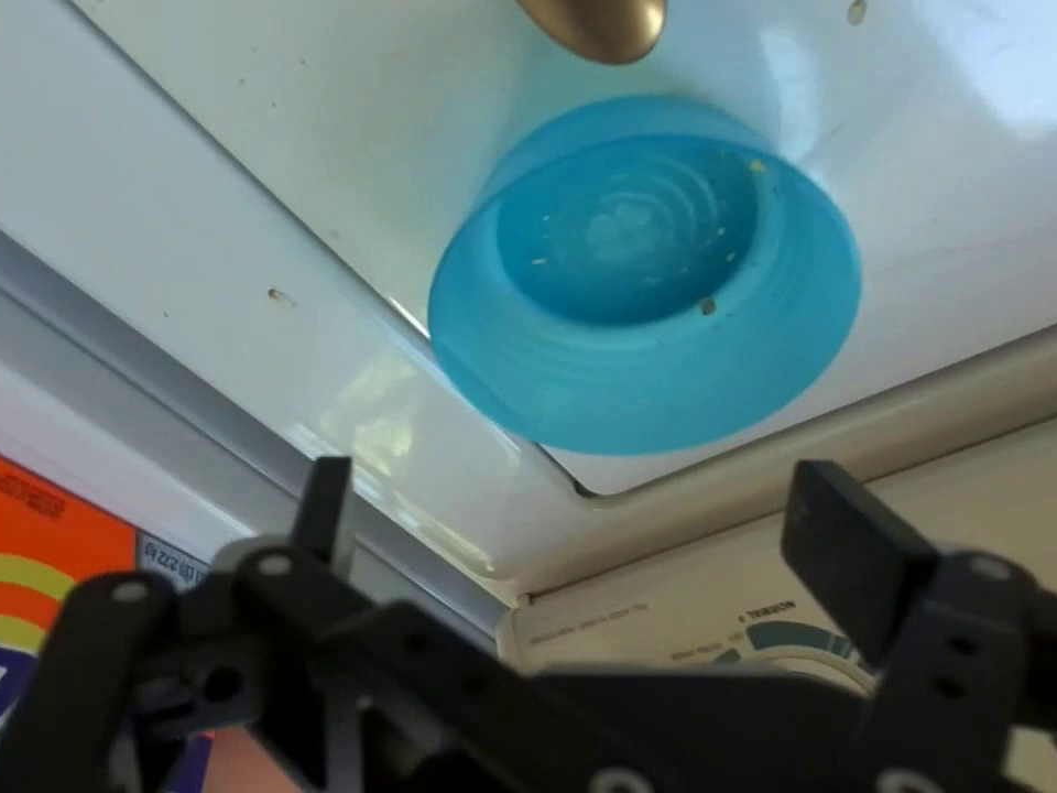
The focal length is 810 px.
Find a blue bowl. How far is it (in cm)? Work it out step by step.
Location: (640, 376)
Edges: (501, 188), (790, 401)
Size in pixels = sqrt((790 - 501)^2 + (401 - 188)^2) = 359 px
Physical size: about 11.9 cm
Depth = focal length * physical size / size in pixels = 810 * 11.9 / 359 = 26.8 cm
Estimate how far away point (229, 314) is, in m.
0.307
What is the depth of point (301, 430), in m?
0.349
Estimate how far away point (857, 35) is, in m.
0.217
